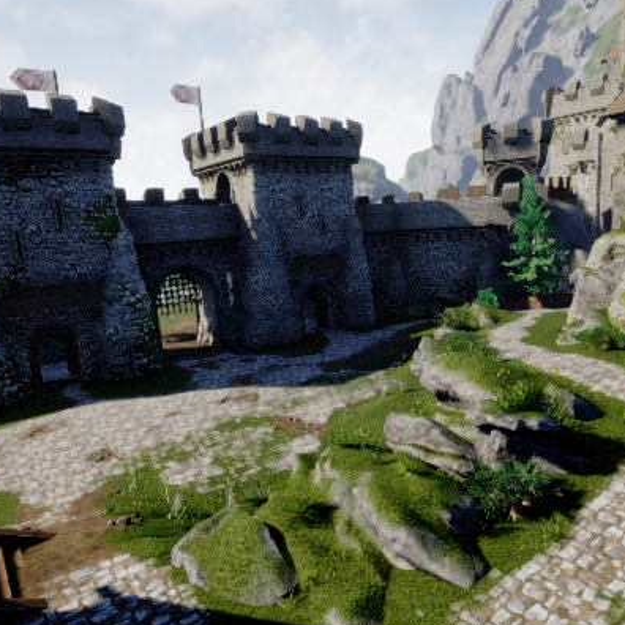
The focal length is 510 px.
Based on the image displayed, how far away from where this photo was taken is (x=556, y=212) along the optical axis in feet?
149

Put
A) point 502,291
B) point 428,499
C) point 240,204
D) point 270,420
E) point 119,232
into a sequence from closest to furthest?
1. point 428,499
2. point 270,420
3. point 119,232
4. point 240,204
5. point 502,291

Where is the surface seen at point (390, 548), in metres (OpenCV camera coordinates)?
(1.52, 4.56, 9.66)

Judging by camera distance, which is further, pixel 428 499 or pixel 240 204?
pixel 240 204

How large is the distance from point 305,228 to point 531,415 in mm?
31625

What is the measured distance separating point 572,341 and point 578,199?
41691 mm

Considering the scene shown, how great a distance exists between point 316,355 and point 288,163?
15332mm

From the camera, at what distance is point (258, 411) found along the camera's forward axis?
964 inches

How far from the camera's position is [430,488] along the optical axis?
35.8ft

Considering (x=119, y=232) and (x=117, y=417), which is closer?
(x=117, y=417)

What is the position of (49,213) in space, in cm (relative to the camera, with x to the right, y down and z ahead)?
(-1552, -584, 3069)

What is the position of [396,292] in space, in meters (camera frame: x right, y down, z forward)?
(8.22, -1.90, 48.40)

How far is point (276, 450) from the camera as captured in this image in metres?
20.0

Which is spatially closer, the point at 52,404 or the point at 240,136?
the point at 52,404

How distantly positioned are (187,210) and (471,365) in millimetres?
28128

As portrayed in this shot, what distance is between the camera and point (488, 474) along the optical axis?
11.3 meters

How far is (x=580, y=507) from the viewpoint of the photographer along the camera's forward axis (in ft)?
34.8

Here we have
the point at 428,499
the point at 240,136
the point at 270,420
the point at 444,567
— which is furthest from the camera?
the point at 240,136

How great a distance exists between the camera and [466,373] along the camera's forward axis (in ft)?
52.2

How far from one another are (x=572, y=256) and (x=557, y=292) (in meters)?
6.39

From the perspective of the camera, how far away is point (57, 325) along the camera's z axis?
32.5m

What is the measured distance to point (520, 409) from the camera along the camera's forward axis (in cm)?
1217

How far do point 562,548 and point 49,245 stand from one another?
1212 inches
